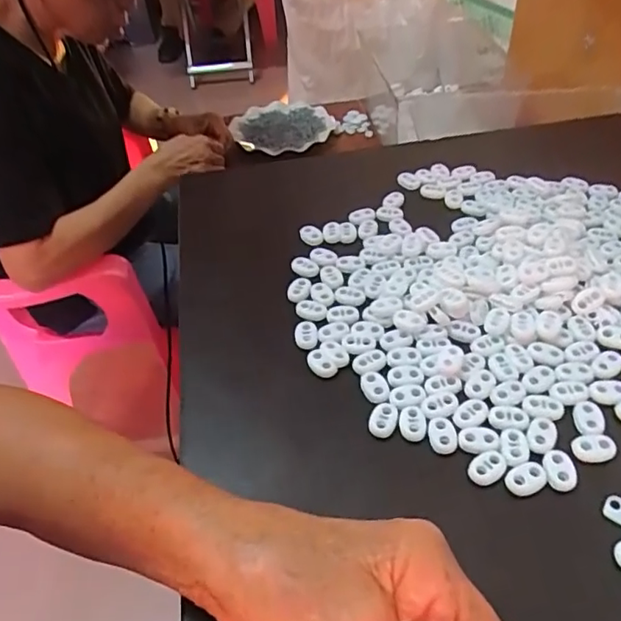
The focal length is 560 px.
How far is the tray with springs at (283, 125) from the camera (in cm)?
104.5
